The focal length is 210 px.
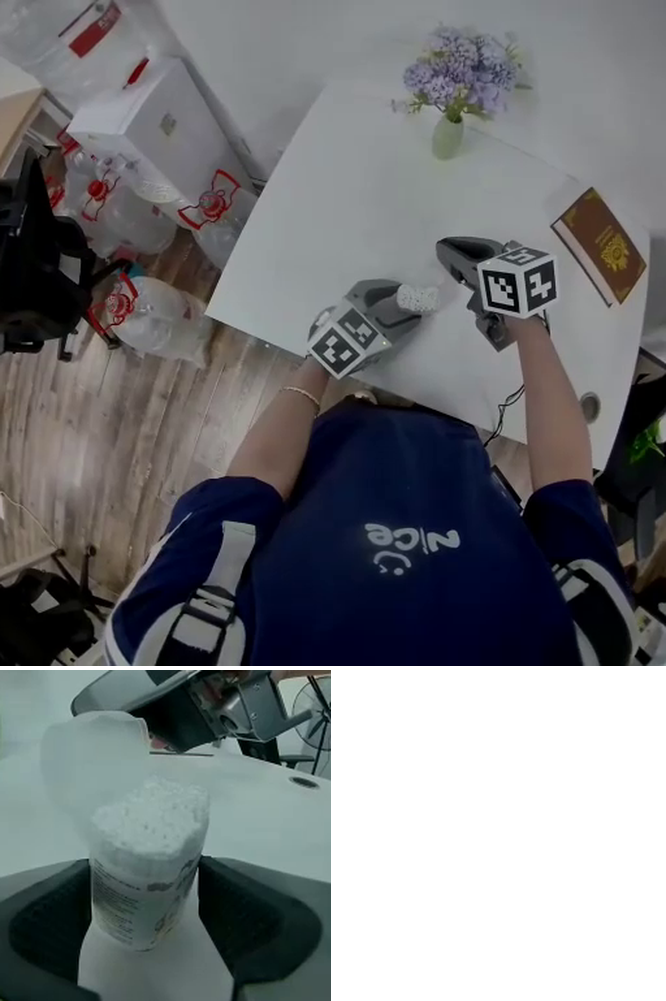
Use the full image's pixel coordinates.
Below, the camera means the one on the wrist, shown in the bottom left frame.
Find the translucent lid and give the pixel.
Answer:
[85,765]

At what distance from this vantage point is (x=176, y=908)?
0.10 m

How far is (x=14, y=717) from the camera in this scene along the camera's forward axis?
34.5 cm

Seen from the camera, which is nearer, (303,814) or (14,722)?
(303,814)

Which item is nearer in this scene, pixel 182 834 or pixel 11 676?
pixel 182 834

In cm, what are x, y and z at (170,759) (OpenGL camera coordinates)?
(1.4, 16.3, -44.3)

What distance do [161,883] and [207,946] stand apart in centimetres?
7.4

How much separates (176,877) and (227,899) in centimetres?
2.1

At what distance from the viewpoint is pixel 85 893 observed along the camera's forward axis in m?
0.09

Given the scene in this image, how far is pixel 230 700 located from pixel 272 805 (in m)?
0.22

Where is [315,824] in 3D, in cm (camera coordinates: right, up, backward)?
(20.6, 0.3, -27.4)

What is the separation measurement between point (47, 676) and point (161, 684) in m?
0.44

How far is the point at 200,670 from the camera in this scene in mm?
110

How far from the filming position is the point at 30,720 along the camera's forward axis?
373mm

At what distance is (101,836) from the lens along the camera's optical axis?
7.5cm

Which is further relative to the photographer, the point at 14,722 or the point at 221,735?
the point at 14,722

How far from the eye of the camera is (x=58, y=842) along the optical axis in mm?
182

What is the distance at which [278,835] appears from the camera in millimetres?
243
